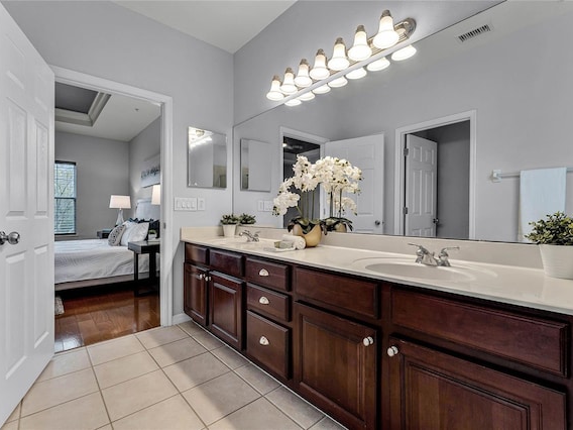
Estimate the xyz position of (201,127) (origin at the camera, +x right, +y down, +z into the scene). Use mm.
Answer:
(-824, -849, 2832)

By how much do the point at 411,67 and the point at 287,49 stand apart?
120cm

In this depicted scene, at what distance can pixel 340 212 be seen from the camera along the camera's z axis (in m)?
2.05

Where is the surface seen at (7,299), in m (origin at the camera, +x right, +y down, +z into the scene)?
(-1.40, 0.42, 1.49)

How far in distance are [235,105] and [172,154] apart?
0.87 meters

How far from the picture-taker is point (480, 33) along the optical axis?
137cm

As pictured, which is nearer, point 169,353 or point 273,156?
point 169,353

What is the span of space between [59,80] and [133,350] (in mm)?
2063

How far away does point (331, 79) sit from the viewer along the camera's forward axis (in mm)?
2063

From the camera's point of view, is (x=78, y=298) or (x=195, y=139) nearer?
(x=195, y=139)

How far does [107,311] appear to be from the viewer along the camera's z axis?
306 cm

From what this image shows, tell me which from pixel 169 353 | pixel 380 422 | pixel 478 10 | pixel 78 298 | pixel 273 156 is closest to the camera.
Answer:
pixel 380 422

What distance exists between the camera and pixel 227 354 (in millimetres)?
2094

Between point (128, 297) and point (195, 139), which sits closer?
point (195, 139)

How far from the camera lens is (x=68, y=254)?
350cm

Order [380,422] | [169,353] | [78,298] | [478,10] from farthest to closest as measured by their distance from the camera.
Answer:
1. [78,298]
2. [169,353]
3. [478,10]
4. [380,422]

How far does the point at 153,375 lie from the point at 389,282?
5.32 feet

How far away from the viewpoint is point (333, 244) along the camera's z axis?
2050mm

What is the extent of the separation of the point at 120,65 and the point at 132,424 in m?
2.52

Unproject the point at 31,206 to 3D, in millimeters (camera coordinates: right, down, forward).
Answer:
(-1491, -51, 1731)

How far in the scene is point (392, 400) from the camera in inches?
42.1

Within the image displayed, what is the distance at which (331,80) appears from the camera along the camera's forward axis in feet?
6.77

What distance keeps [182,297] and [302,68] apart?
227 centimetres
